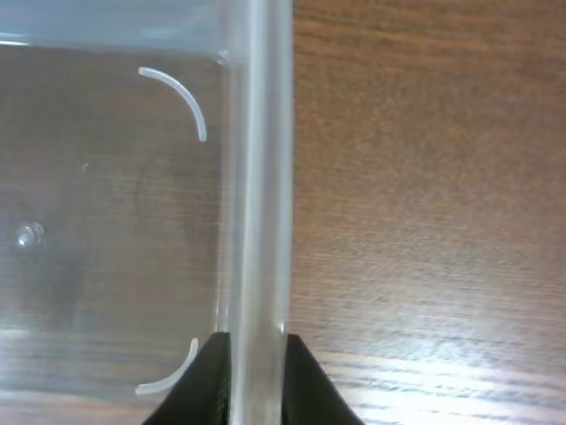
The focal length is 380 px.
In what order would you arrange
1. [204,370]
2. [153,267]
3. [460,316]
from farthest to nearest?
[460,316] > [153,267] > [204,370]

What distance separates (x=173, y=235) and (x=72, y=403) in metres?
0.096

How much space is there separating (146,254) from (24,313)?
0.208 ft

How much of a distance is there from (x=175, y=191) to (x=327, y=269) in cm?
7.7

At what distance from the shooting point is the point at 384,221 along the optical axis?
7.01 inches

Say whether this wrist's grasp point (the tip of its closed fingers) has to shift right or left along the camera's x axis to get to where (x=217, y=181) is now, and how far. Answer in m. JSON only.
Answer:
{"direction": "left", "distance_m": 0.021}

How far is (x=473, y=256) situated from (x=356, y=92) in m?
0.094

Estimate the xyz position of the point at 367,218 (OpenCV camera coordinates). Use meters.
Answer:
(0.038, 0.003, 0.177)

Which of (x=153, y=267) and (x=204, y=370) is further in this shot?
(x=153, y=267)

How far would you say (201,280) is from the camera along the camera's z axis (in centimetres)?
17.2

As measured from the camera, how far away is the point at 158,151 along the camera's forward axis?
161mm

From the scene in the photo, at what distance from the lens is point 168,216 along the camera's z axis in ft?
0.544

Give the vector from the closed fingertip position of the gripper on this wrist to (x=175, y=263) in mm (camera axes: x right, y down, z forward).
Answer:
(-41, -11, 75)

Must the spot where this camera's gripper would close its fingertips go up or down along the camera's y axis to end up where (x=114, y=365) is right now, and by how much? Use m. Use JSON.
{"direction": "down", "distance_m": 0.037}

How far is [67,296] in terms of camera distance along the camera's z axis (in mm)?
166

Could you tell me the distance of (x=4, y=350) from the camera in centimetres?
16.6

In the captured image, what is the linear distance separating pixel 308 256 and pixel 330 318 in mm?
32

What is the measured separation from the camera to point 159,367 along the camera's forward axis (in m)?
0.176

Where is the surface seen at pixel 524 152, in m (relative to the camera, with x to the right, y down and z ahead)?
(0.109, -0.027, 0.181)

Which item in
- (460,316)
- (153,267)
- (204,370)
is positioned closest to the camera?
(204,370)

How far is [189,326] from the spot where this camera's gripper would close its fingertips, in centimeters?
9.0

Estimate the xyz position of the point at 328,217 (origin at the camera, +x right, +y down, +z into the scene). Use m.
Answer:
(0.020, 0.002, 0.175)

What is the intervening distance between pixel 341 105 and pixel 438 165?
0.052 m

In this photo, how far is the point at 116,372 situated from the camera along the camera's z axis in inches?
6.86

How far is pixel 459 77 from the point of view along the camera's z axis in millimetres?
172

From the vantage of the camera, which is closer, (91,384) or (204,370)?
(204,370)
